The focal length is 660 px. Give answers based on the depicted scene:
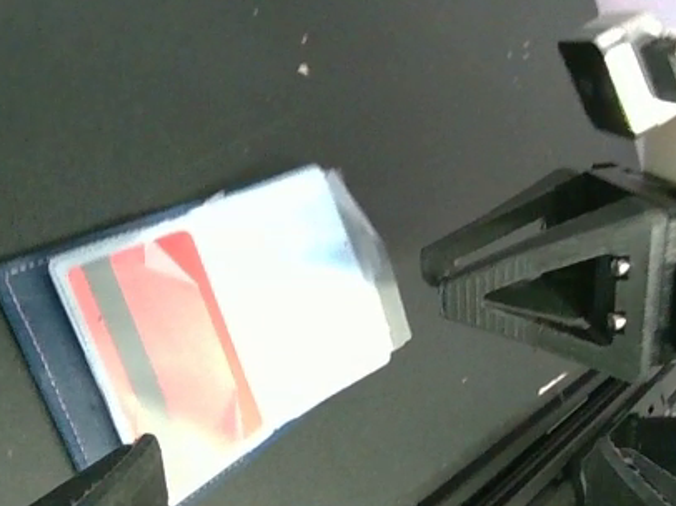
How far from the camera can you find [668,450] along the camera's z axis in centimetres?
46.3

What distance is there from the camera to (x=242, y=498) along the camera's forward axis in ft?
0.851

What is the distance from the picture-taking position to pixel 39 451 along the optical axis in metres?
0.210

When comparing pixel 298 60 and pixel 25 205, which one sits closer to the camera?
pixel 25 205

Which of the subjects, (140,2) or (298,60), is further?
(298,60)

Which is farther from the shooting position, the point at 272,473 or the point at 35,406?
the point at 272,473

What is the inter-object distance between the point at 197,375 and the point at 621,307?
0.512ft

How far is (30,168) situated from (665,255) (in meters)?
0.219

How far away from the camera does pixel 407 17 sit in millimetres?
414

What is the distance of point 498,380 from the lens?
1.340 ft

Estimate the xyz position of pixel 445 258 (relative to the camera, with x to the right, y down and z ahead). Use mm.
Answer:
(44, 2, 268)

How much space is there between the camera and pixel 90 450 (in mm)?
220

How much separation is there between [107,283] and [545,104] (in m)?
0.426

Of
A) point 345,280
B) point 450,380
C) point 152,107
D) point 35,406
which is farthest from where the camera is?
point 450,380

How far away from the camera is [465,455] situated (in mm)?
369

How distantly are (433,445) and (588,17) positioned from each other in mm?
511

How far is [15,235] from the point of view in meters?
0.218

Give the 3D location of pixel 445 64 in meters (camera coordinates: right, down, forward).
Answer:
(0.072, -0.127, 0.435)

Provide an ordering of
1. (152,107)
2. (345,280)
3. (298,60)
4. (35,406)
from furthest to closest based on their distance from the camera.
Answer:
(298,60) → (345,280) → (152,107) → (35,406)

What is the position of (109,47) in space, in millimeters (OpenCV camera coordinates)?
(-88, -80, 257)

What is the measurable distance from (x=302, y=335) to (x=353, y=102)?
143mm

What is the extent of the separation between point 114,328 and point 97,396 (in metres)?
0.024

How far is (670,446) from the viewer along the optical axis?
0.463 m
